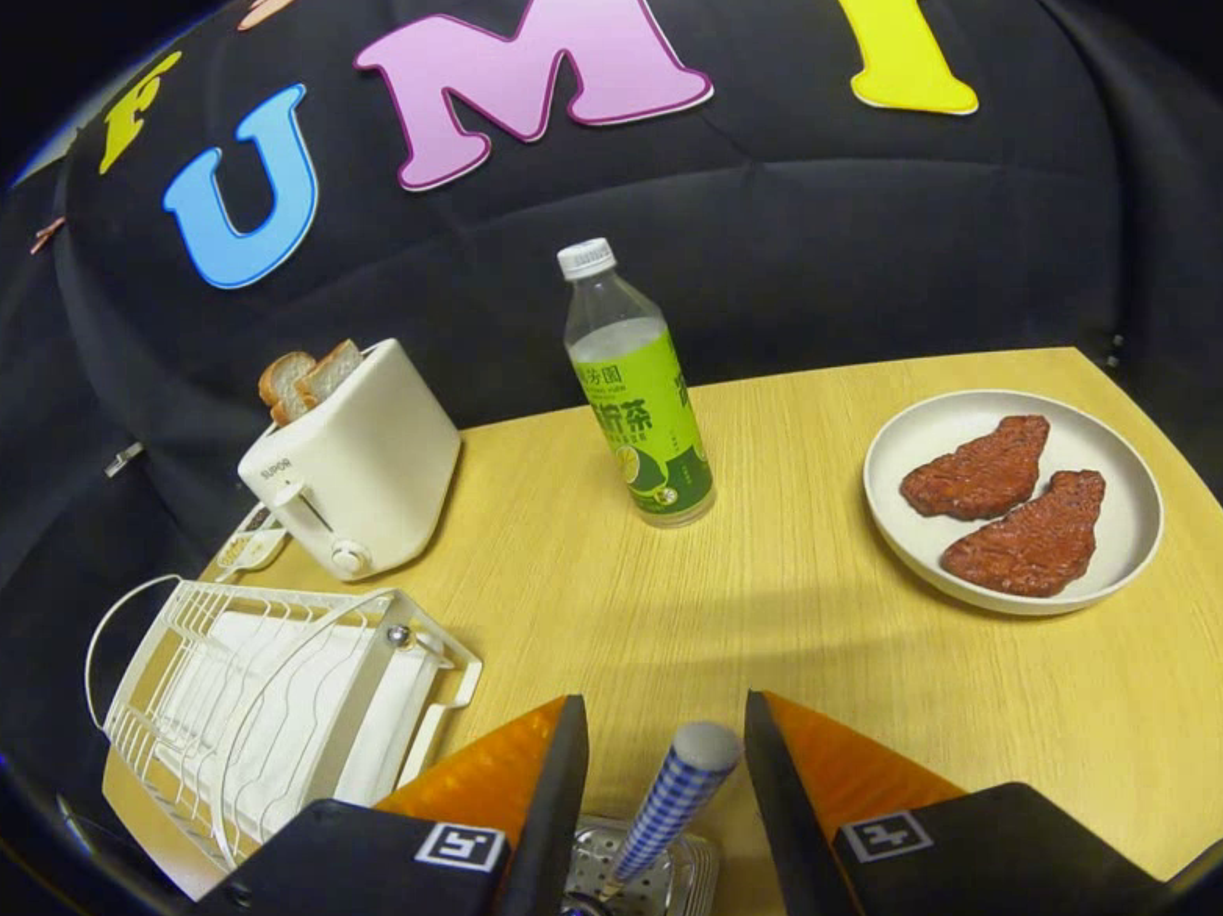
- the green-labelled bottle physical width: 6 centimetres
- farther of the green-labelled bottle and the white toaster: the white toaster
